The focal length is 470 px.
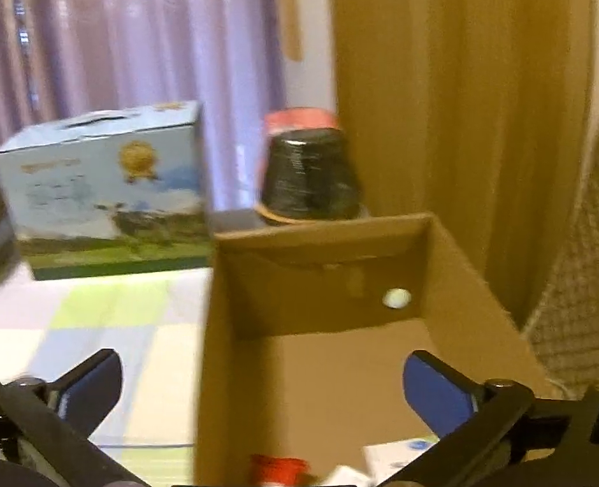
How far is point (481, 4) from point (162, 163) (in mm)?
550

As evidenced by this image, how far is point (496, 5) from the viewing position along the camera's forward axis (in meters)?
0.660

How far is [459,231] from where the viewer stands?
857 millimetres

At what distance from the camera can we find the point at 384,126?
738 millimetres

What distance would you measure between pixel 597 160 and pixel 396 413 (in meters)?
0.580

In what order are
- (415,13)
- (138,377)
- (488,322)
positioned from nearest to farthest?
(488,322) → (138,377) → (415,13)

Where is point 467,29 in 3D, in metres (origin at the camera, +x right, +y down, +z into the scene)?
(0.272, -0.337, 0.675)

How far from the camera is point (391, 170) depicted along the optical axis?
30.58 inches

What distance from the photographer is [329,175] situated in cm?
53.9

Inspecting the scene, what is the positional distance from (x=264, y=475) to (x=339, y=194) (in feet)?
1.063

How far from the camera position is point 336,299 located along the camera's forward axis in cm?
48.5

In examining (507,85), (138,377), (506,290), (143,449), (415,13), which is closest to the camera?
(143,449)

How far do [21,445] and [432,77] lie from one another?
0.752 meters

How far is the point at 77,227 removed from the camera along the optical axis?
22.78 inches

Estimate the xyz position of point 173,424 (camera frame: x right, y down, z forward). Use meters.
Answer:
(-0.113, 0.166, 0.406)

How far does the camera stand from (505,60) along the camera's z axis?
0.707 metres

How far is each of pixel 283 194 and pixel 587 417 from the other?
0.487 meters

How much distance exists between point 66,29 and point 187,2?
396mm

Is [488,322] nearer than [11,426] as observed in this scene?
No

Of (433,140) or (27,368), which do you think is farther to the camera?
(433,140)

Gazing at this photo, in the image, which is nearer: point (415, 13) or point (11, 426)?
point (11, 426)

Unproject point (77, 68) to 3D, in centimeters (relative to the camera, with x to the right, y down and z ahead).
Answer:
(-69.9, -56.2, 133.5)

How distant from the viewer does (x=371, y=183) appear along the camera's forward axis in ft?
2.573
